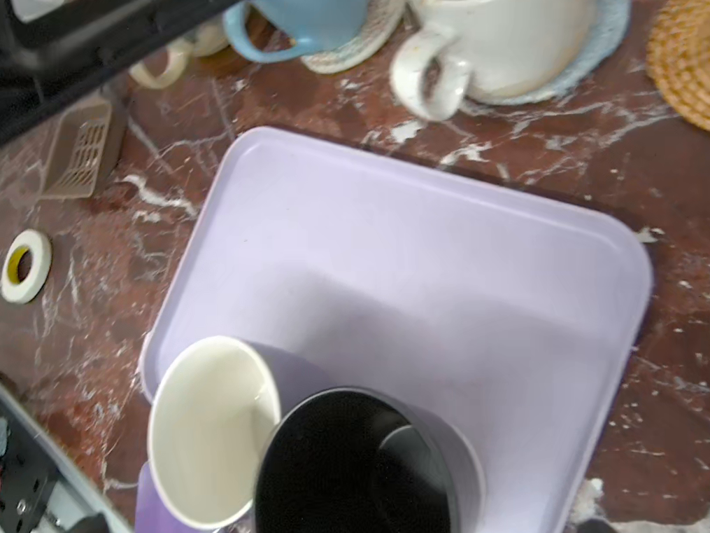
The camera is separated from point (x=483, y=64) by 255 mm.
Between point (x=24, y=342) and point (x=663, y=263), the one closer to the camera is point (x=663, y=263).
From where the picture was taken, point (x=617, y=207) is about 265 mm away.
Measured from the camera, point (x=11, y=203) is 546 mm away.
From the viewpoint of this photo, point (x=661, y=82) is 266 mm away.
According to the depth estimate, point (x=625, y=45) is 283 mm from the camera.
